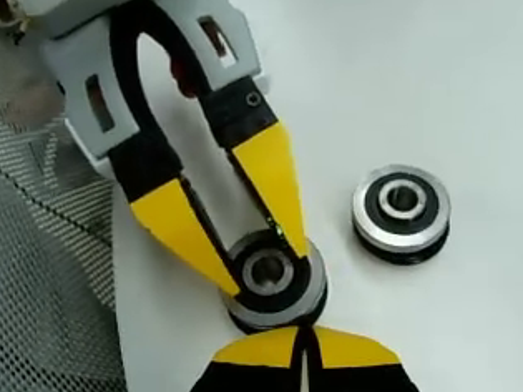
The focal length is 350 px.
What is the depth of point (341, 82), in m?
0.232
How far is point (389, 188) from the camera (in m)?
0.144
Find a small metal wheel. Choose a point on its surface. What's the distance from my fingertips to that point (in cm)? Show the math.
Where the fingertips would meet: pixel (317, 314), depth ≈ 12.5 cm
Small metal wheel: pixel (399, 203), depth ≈ 14.2 cm
Ahead = object depth − fingertip depth = 14.2 − 12.5 = 1.7 cm
Right of the fingertips ≈ 3.4 cm
Down from the fingertips ≈ -4.1 cm
Total distance = √(ahead² + right² + down²) = √(1.7² + 3.4² + (-4.1)²) = 5.6 cm
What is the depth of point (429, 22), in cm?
28.2
